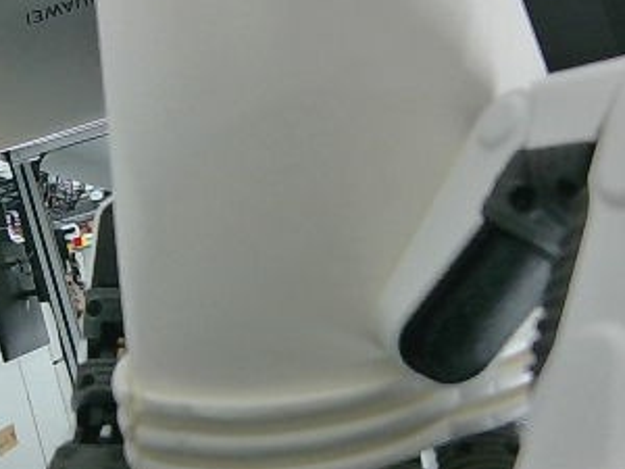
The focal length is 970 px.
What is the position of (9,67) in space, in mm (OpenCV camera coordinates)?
(-263, -145, 819)

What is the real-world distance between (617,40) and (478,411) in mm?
611

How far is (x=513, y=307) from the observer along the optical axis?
0.12 m

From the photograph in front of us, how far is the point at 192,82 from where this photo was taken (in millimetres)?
142

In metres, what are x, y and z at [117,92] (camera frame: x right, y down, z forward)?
(-0.031, -0.022, 0.150)

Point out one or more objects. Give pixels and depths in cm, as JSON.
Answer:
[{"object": "white paper cup", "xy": [276, 55], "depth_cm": 13.7}]

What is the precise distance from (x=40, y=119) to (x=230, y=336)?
2.335 ft

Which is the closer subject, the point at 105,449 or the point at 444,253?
the point at 444,253

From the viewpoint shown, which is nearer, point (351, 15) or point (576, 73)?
point (576, 73)

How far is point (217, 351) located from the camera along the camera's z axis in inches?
5.36

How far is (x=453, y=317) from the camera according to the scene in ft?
0.40

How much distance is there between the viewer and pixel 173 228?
14.2cm

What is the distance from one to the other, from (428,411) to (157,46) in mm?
67

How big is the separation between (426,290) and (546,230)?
0.02 meters

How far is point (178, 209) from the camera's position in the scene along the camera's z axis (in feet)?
0.47

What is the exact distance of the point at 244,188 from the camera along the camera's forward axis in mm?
138

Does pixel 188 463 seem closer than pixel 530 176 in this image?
No

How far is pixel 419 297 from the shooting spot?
0.400ft
